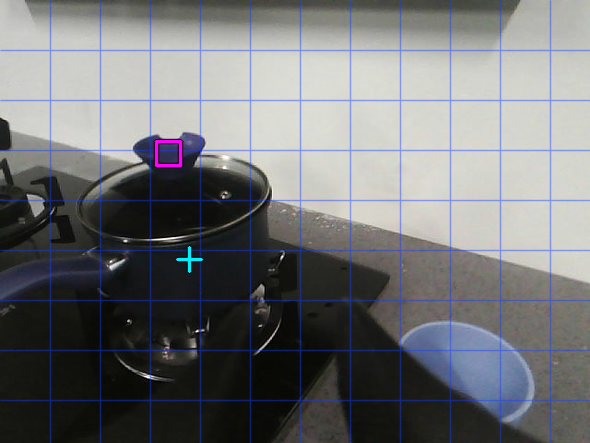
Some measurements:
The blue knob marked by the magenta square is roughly 4.9 cm across.
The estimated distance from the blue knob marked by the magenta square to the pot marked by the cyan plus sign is 10.2 cm.
